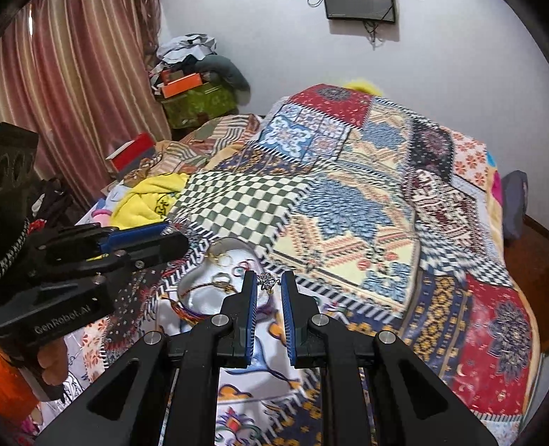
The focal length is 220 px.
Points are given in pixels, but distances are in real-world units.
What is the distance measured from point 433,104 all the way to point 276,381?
1.46 metres

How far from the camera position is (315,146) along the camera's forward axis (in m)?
0.54

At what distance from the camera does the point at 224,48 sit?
126.8cm

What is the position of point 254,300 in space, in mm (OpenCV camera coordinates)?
(-9, 35, 94)

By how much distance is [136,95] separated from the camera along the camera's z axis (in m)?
1.27

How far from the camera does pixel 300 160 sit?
0.51 metres

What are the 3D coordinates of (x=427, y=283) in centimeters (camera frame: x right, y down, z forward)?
(16.9, 6.6, 18.9)

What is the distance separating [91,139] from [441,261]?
1.97 metres

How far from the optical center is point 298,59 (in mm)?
1135

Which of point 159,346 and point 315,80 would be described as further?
point 315,80

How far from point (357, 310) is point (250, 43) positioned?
1704mm

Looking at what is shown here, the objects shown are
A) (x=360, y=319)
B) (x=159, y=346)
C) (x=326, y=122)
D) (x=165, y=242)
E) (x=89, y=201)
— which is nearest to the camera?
(x=159, y=346)

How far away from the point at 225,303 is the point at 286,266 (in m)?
0.16

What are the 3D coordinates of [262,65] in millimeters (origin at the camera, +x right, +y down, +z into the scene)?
(-77, -1147, 1282)

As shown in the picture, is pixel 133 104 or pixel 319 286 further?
pixel 133 104

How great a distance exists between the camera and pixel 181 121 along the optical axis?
58.08 inches

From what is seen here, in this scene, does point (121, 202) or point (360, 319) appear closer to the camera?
point (360, 319)

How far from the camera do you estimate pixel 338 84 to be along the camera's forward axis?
115.3cm

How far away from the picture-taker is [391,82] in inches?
37.51

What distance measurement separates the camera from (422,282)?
0.19 m

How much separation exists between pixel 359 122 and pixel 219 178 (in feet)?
1.44

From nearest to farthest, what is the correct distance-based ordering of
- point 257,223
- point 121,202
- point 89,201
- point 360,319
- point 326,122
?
1. point 360,319
2. point 257,223
3. point 121,202
4. point 326,122
5. point 89,201

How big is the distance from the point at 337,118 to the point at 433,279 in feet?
1.69
